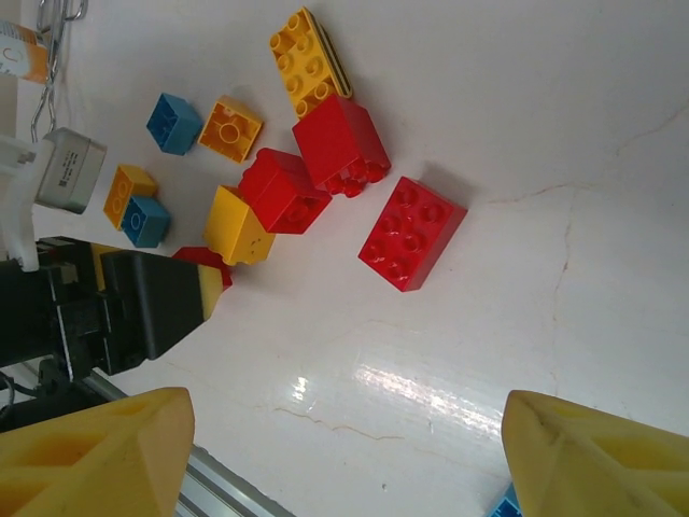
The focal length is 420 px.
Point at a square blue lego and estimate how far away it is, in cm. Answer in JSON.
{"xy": [176, 126], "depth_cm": 30.5}
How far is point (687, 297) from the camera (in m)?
0.16
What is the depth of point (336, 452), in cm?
25.5
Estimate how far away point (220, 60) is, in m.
0.31
